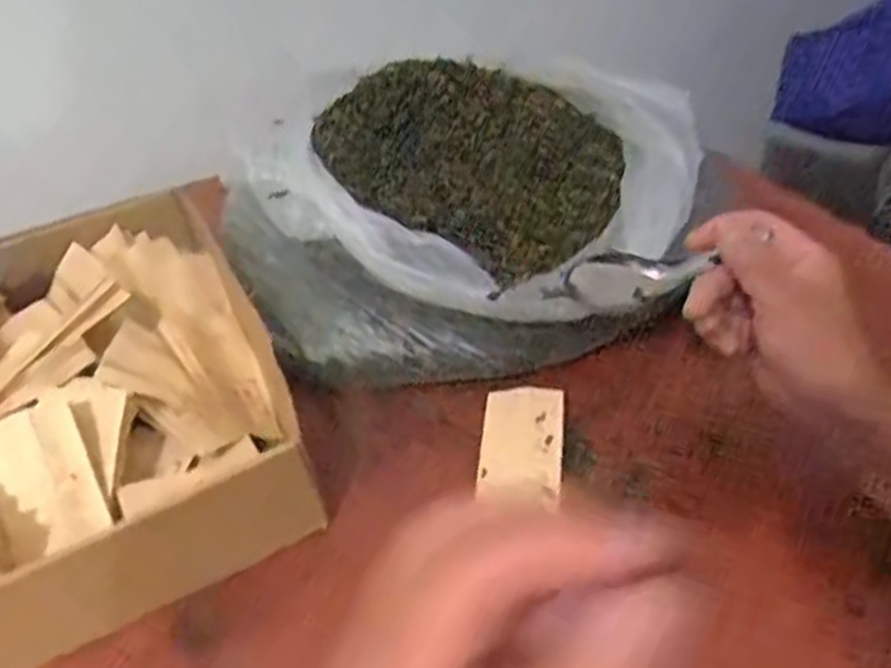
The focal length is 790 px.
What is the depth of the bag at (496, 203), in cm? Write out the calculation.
Endpoints: (228, 256), (711, 259)
Actual size: about 34.6 cm
Size in the image = sqrt((711 - 228)^2 + (259 - 256)^2) = 483 px
Distance = focal length * actual size / size in the image = 790 * 34.6 / 483 = 56.6 cm
